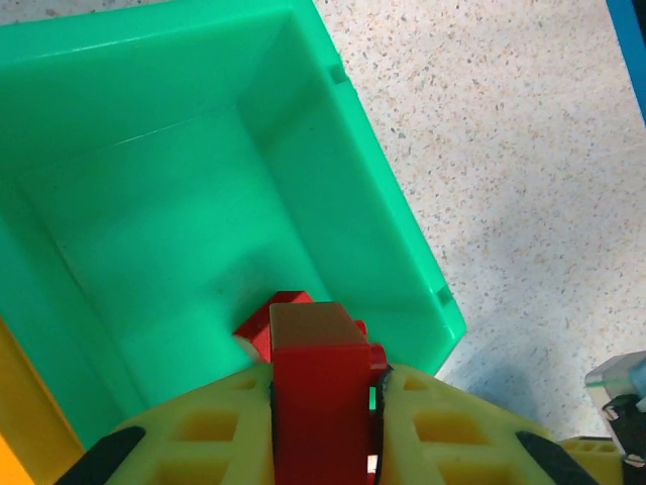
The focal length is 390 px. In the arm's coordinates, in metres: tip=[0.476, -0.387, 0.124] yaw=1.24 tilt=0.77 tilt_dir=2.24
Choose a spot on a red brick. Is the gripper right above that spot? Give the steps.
Red brick: pixel (318, 369)
Spot straight below the gripper: (231, 345)
Gap right in the image ~ -0.011 m, after correcting for the viewing angle (in raw pixels, the point is right of the landing spot)
Gap up in the image ~ 0.007 m, after correcting for the viewing angle (in raw pixels, the point is below the landing spot)
Image right, in the arm's axes = (cos(yaw), sin(yaw)) = (cos(1.24), sin(1.24)) = (0.325, 0.946)
Image up, in the arm's axes = (-sin(yaw), cos(yaw)) = (-0.946, 0.325)
Move = gap right * image right + gap up * image up = -0.011 * (0.325, 0.946) + 0.007 * (-0.946, 0.325) = (-0.010, -0.008) m
New position = tip + move = (0.476, -0.387) + (-0.010, -0.008) = (0.466, -0.395) m
Length of the move = sqrt((-0.010)**2 + (-0.008)**2) = 0.013 m
Lined up (within 0.02 m)? 0.013 < 0.02, so yes
